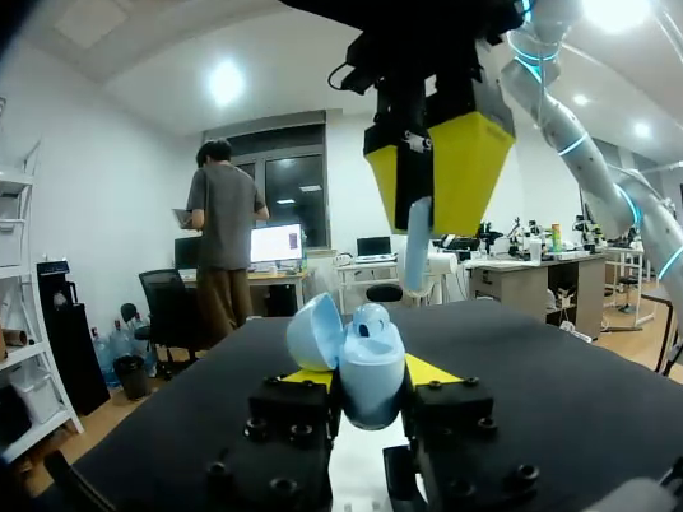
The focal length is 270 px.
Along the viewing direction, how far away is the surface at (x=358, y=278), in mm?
2214 mm
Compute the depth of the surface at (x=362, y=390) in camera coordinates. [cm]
9.0 cm
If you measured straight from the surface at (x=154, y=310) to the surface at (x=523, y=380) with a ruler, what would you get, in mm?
2012 mm
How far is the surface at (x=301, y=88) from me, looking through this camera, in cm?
230.5 cm
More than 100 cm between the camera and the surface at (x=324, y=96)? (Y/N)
Y
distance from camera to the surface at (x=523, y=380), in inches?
9.7 in
